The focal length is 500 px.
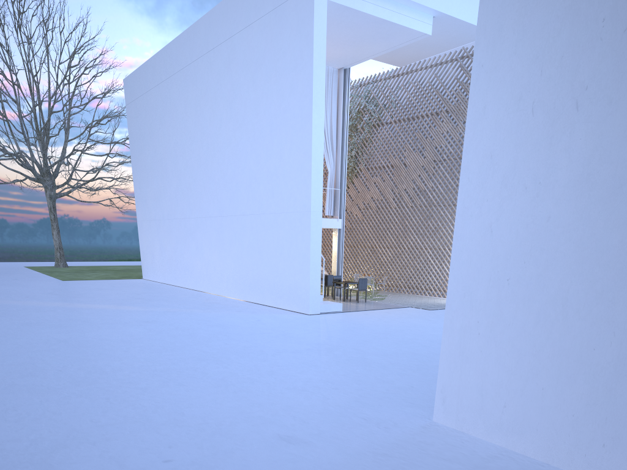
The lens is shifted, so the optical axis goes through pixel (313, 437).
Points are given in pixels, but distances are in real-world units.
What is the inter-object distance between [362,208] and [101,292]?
19.0 feet

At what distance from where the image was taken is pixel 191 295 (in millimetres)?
9528

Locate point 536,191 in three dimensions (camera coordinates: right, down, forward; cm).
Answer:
(102, -112, 230)

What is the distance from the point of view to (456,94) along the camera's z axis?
895 centimetres

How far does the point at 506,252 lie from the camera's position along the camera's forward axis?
8.12 feet

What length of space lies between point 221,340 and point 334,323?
1.86 metres

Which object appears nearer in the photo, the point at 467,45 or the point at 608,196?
the point at 608,196

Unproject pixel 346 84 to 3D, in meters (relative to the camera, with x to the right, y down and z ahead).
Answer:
(0.56, -6.03, 8.60)

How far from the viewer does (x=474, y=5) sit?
7.16m

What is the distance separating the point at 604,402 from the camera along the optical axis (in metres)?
2.23

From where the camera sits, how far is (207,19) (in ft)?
26.4

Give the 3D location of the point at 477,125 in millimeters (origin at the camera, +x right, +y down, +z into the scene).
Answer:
(803, -1532, 2470)

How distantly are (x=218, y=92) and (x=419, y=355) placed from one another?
21.1 feet

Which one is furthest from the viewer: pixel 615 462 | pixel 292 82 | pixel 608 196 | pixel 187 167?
pixel 187 167

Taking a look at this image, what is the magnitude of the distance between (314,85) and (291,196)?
1.33 meters

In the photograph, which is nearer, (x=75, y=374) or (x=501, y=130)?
(x=501, y=130)

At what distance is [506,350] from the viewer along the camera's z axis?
2.58 m

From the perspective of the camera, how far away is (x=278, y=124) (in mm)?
7068

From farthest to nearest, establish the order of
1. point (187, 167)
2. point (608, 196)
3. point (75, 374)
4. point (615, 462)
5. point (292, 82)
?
point (187, 167) > point (292, 82) > point (75, 374) > point (615, 462) > point (608, 196)

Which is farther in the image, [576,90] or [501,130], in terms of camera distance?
[501,130]

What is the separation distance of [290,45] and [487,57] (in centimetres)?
542

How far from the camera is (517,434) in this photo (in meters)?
2.63

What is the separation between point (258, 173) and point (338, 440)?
649 centimetres
